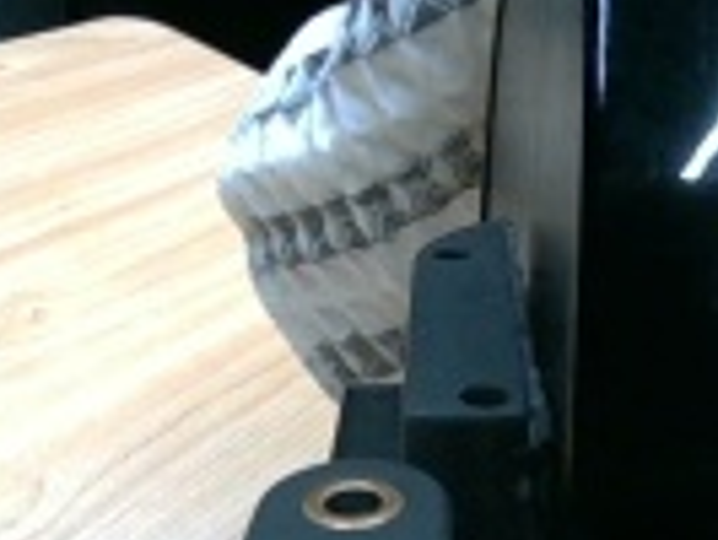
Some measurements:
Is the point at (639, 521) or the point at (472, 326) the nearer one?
the point at (639, 521)
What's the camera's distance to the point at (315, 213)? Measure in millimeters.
214 millimetres
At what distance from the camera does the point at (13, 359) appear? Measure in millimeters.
406 millimetres
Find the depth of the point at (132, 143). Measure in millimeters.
550 millimetres
